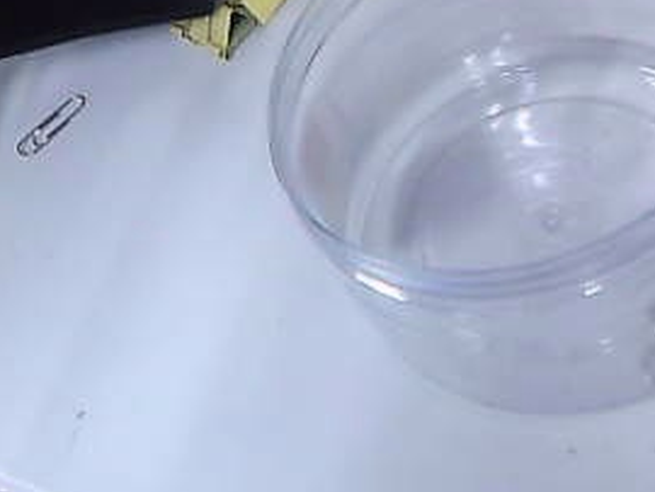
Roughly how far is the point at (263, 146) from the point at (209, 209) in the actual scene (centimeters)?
That's roughly 2.5 cm.

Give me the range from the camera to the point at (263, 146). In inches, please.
The camera is 12.7 in from the point at (263, 146).

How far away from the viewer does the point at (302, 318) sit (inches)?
It's roughly 11.4 in from the lens.

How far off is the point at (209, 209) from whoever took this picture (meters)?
Roughly 0.318 m.

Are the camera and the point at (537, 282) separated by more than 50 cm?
Nope.

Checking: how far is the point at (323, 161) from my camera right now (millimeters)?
About 265 mm from the camera.

